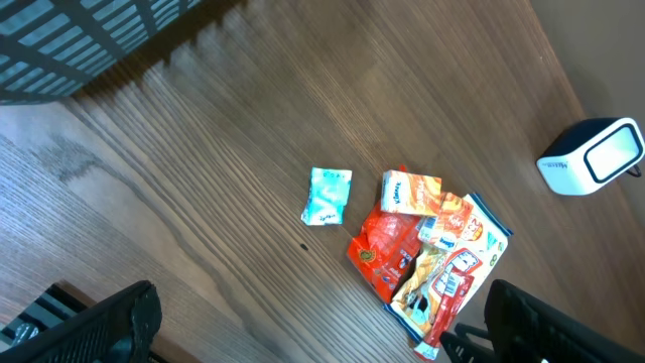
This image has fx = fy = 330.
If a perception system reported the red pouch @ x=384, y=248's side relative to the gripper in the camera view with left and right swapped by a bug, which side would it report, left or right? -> left
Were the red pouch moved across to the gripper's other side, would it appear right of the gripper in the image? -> no
